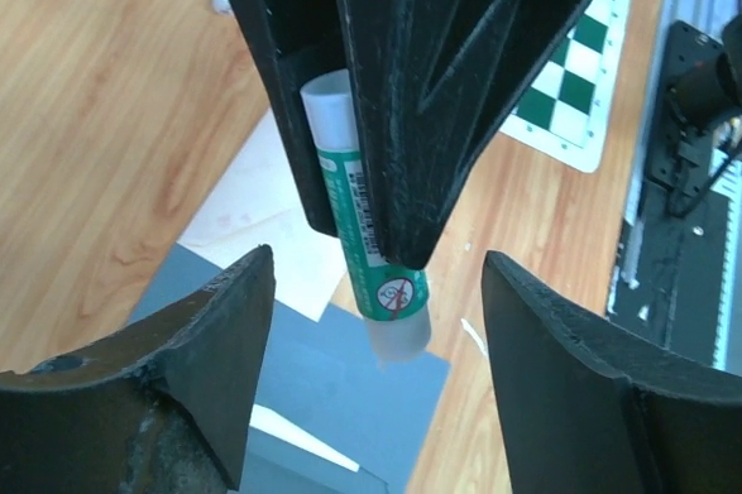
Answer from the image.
- What lateral correction lines the TCP up with the glue stick near 348,191, in cm?
- left: 0.6 centimeters
- what depth is the glue stick near 348,191 at
(Unit: cm)
- about 11.9 centimeters
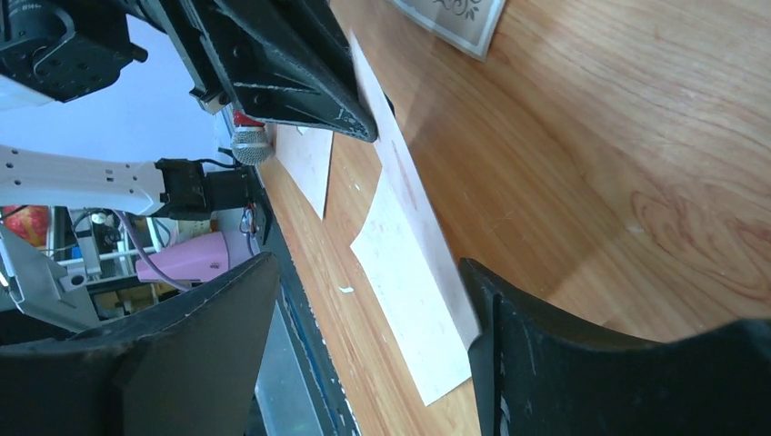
- What lateral correction lines the TCP up with the letter near 409,282, in cm?
- right: 2.5 centimeters
- what depth is the letter near 409,282 at
(Unit: cm)
- about 27.1 centimeters
